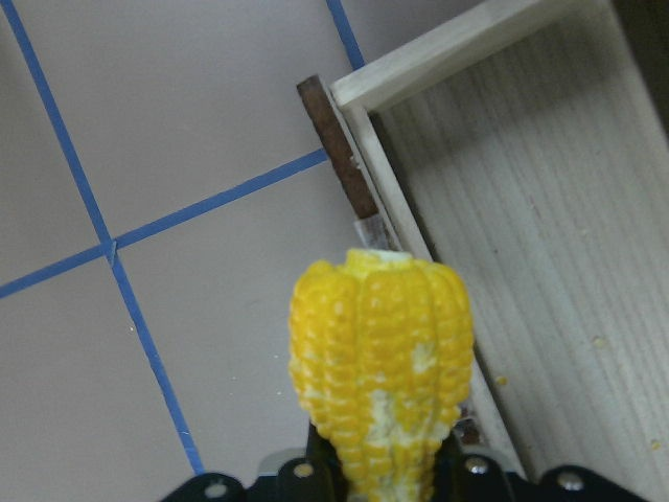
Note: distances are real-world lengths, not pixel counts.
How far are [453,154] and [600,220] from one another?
9.7cm

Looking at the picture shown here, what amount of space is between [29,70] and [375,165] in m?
0.323

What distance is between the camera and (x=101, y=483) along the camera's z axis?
17.23 inches

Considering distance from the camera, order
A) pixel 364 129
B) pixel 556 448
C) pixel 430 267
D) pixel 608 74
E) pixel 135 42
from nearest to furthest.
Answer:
pixel 430 267, pixel 364 129, pixel 608 74, pixel 556 448, pixel 135 42

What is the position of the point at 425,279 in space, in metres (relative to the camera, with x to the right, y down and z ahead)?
(0.021, 0.007, 0.121)

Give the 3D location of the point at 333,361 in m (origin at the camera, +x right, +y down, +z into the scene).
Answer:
(-0.002, 0.026, 0.115)

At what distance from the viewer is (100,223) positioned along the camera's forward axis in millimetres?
400

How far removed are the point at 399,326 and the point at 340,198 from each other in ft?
0.905

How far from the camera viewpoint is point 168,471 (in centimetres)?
42.8

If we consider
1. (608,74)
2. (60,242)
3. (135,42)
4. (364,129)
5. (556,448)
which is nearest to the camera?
(364,129)

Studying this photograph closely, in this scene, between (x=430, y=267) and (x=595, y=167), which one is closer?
(x=430, y=267)

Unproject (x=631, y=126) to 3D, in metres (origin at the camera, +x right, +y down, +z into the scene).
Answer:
(0.169, -0.073, 0.285)

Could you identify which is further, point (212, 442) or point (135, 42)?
point (212, 442)

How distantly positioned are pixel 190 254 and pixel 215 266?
0.023 meters

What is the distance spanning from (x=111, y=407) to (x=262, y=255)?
0.633ft

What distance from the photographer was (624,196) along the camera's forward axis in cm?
29.0

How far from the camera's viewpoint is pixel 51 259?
1.342 feet

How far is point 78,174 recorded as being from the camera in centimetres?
39.6

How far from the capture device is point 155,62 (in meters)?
0.376

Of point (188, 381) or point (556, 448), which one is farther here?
point (188, 381)

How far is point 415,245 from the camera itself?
0.779 ft

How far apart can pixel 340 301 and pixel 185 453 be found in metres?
0.375

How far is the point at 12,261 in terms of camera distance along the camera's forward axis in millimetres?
413
